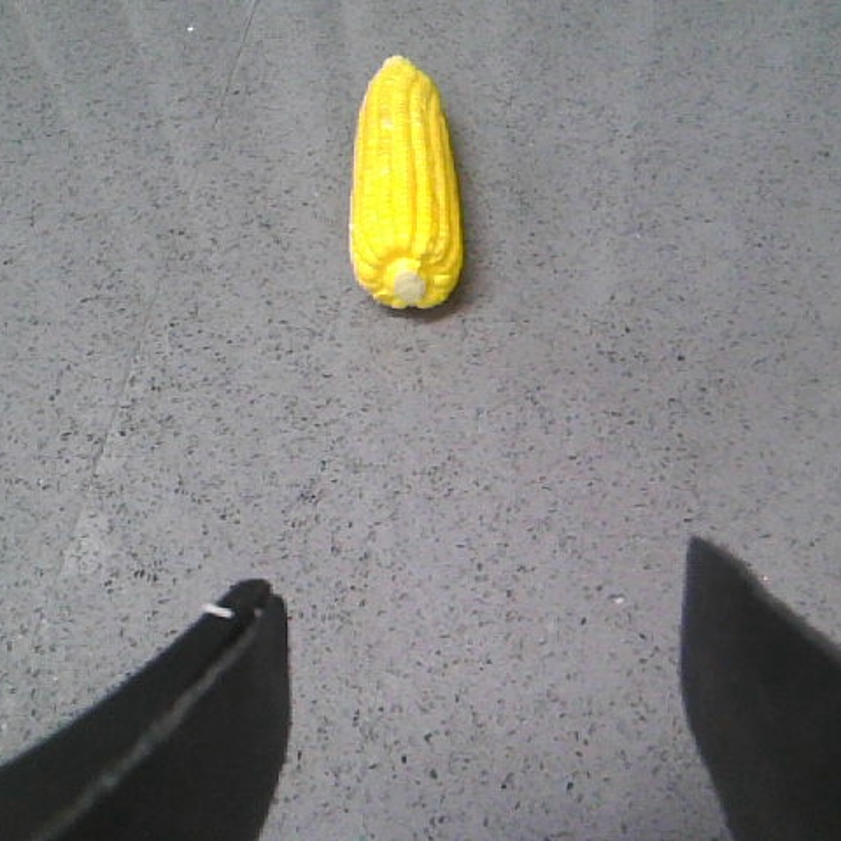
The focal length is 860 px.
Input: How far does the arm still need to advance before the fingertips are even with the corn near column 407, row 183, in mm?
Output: 290 mm more.
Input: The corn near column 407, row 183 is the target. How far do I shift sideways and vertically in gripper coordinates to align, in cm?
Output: It's 3.4 cm to the left and 2.7 cm up in the gripper's frame.
